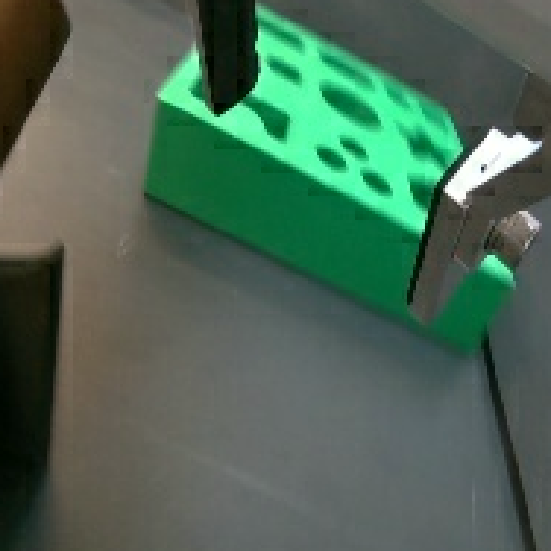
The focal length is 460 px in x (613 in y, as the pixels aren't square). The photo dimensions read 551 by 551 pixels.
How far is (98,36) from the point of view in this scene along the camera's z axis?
39.5 cm

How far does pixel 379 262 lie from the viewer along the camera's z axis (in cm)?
28.0

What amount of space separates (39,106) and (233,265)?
152 mm

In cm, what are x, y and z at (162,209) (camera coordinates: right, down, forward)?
(-6.8, -3.0, 28.1)

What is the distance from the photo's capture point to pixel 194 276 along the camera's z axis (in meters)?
0.26

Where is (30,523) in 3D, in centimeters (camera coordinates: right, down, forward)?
(-8.0, 6.1, 15.4)

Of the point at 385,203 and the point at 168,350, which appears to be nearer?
the point at 168,350

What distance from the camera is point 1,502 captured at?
15.4 centimetres

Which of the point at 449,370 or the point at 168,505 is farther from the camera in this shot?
the point at 449,370

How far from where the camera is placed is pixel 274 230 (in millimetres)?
281

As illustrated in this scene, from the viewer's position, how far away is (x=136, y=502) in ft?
0.56

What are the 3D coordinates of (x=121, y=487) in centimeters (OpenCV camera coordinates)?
(-5.6, 5.9, 17.1)

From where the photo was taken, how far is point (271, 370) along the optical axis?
0.23 m

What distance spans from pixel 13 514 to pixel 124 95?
0.834ft

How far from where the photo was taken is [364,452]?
0.22 meters

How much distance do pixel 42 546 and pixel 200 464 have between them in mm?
58

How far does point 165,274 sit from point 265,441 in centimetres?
8.9

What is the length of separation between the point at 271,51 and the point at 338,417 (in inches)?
9.49

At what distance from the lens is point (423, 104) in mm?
446

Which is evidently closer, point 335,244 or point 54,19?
point 54,19

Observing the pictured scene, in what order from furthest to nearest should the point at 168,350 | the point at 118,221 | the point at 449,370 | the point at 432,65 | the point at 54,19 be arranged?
the point at 432,65 > the point at 449,370 > the point at 118,221 > the point at 168,350 > the point at 54,19

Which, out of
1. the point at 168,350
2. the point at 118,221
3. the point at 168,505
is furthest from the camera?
the point at 118,221

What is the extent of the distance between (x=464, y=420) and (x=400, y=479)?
6.5 cm
